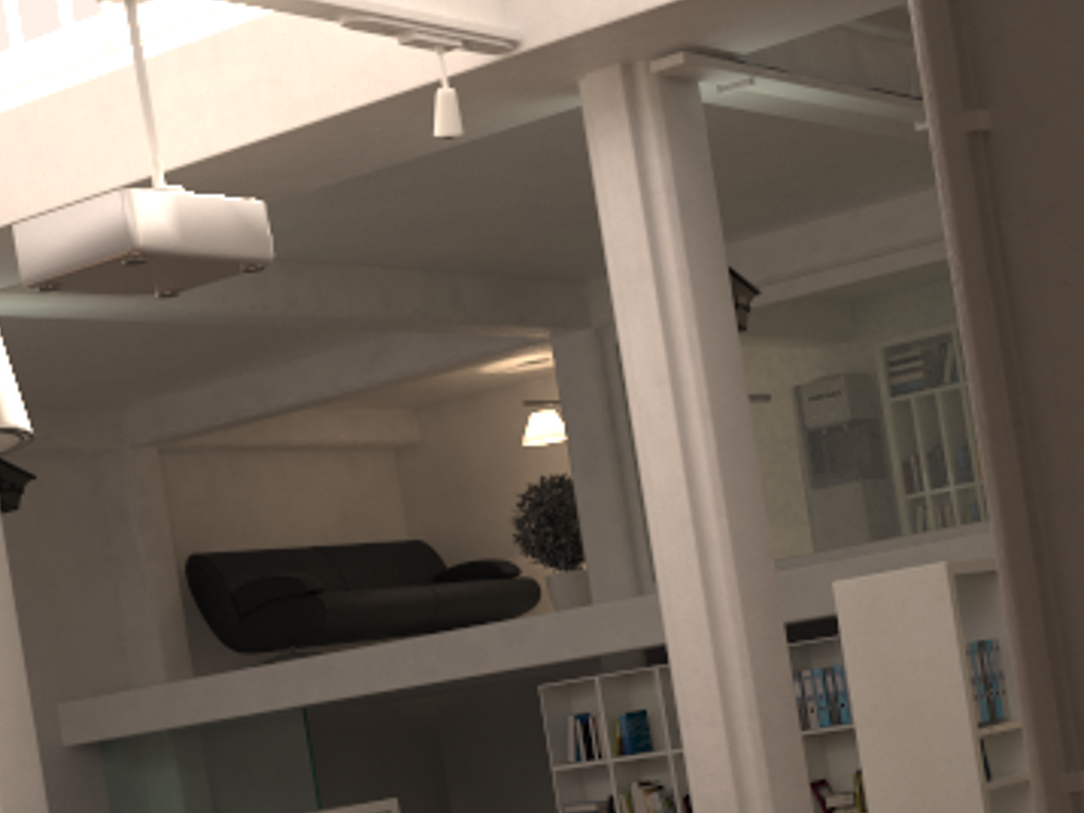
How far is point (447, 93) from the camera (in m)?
10.68
